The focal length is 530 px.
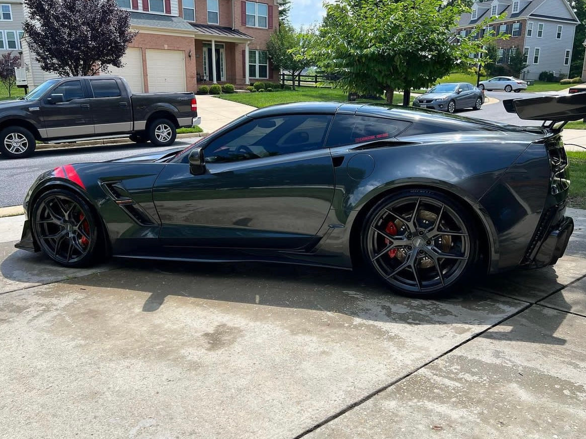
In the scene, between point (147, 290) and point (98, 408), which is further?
point (147, 290)

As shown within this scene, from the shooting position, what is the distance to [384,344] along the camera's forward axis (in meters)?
3.10

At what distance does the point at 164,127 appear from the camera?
13.6 m

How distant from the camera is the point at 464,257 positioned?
140 inches

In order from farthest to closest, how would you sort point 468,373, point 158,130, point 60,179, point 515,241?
point 158,130 → point 60,179 → point 515,241 → point 468,373

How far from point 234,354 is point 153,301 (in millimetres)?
1074

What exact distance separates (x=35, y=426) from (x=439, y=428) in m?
1.82

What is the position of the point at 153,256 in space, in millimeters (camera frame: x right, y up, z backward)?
(-1150, -302, -4359)

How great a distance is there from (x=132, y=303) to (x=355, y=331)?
5.35ft

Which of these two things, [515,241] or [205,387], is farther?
[515,241]

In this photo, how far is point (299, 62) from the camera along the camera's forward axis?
3285 centimetres

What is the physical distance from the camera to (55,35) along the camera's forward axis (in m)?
17.3

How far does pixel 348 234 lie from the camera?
3803 millimetres

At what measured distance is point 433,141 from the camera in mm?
3687

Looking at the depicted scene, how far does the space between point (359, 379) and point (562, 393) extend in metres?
0.98

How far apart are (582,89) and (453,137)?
2654 cm

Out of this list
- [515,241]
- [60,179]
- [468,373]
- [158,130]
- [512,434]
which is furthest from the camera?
[158,130]

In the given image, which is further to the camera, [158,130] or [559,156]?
[158,130]

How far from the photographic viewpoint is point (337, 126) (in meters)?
3.97

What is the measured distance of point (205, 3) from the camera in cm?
3319

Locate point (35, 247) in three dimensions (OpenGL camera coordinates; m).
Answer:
(-2.31, -0.25, -4.73)

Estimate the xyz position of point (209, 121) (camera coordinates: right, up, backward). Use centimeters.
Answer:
(-300, 354, -1912)

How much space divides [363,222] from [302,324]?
2.90ft
